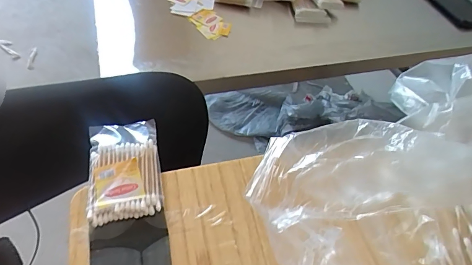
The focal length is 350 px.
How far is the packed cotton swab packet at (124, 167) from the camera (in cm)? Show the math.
Endpoints: (124, 125), (124, 219)
Physical size ≈ 8.9 cm
Size in the image = 219 - 125 = 94 px
Depth = focal length * physical size / size in the image = 350 * 8.9 / 94 = 33.1 cm
